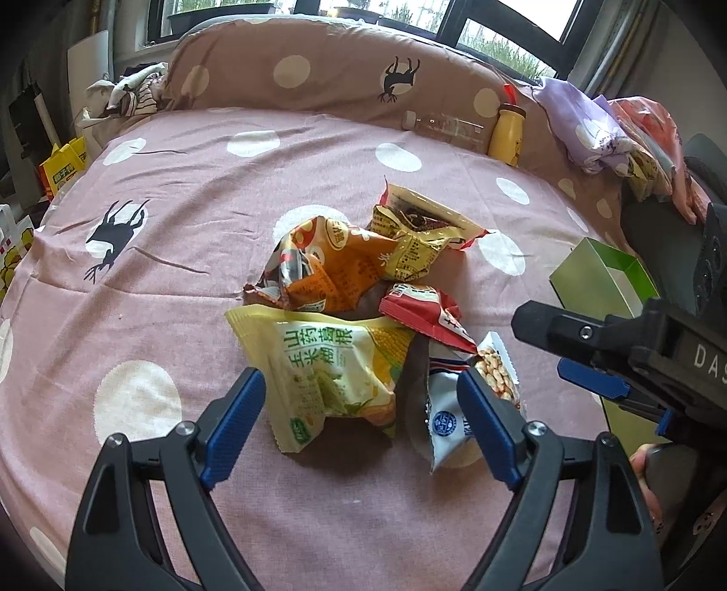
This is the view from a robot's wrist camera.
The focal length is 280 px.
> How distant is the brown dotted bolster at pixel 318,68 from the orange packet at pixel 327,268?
0.461 m
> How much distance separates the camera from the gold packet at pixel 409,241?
0.185 m
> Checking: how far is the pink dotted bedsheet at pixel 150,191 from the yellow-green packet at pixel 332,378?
0.268 m
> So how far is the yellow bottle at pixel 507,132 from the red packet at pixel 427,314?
0.535 m
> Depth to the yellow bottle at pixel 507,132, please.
0.451 m
